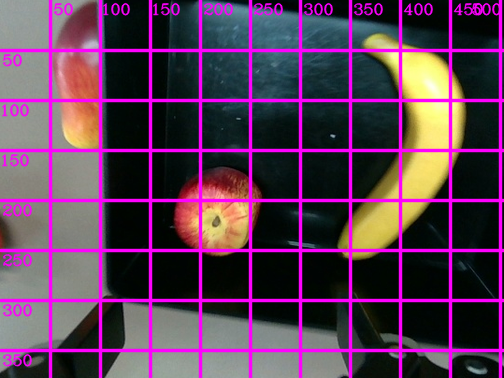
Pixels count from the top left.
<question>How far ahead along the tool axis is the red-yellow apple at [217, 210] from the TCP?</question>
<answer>around 11.6 cm</answer>
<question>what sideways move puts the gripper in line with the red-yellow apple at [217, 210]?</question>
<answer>left 1.9 cm</answer>
